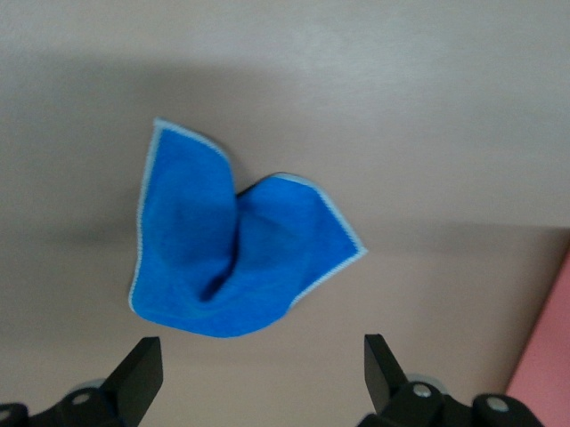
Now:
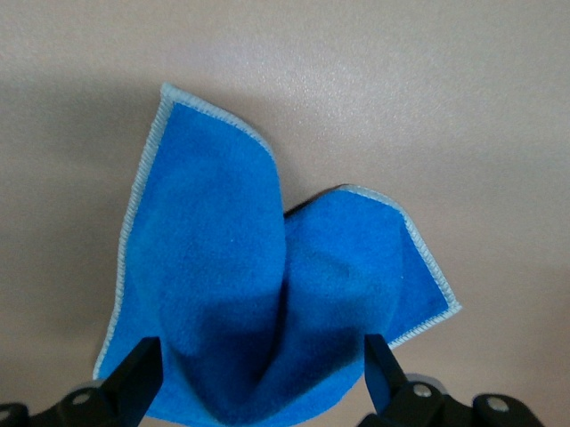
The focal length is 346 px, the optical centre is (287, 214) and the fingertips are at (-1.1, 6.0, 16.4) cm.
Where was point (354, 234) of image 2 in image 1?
[281, 205]
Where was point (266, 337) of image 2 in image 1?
[224, 267]
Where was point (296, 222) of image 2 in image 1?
[245, 199]
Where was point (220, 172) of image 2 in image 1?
[192, 171]
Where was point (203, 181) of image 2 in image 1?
[183, 177]
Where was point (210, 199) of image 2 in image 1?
[187, 188]
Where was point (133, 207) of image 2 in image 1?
[143, 194]
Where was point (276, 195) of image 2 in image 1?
[229, 183]
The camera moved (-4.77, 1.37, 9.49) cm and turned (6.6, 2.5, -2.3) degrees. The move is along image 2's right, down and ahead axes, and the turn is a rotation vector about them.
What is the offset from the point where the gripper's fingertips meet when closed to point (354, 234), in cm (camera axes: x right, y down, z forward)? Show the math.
Same point in image 1: (281, 205)
Lens distortion: small
With the camera's turn undone = (281, 205) rotated by (-6.6, -2.5, 2.3) degrees = (265, 244)
Disparity in x = 265 - 354 = -89 px
Pixels from centre = 265 - 287 = -22 px
Depth = (focal length * move right - pixels from centre * move ahead) / disparity = (346 * (-4.77) - (-22) * 9.49) / (-89) = (-1650.42 - (-208.78)) / (-89) = -1441.64 / (-89) = 16.2 cm
Right of the camera = (x - centre x) * depth / focal length = (354 - 287) * 16.2 / 346 = 3.1 cm
Down from the camera = (y - centre y) * depth / focal length = (234 - 214) * 16.2 / 346 = 0.9 cm
From the fingertips = (right, down, depth) - fingertips = (3.1, 0.9, 16.2) - (-1.1, 6.0, 16.4) = (4.2, -5.1, -0.2) cm
Is that point where the fingertips would close? no
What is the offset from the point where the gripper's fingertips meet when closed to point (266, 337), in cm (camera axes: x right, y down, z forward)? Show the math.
Same point in image 1: (224, 267)
Lens distortion: small
With the camera's turn undone = (224, 267) rotated by (-6.6, -2.5, 2.3) degrees = (204, 306)
Disparity in x = 204 - 266 = -62 px
Pixels from centre = 204 - 287 = -83 px
Depth = (focal length * move right - pixels from centre * move ahead) / disparity = (346 * (-4.77) - (-83) * 9.49) / (-62) = (-1650.42 - (-787.67)) / (-62) = -862.75 / (-62) = 13.9 cm
Right of the camera = (x - centre x) * depth / focal length = (266 - 287) * 13.9 / 346 = -0.8 cm
Down from the camera = (y - centre y) * depth / focal length = (337 - 214) * 13.9 / 346 = 4.9 cm
From the fingertips = (right, down, depth) - fingertips = (-0.8, 4.9, 13.9) - (-1.1, 6.0, 16.4) = (0.3, -1.1, -2.5) cm
Is that point where the fingertips would close? maybe
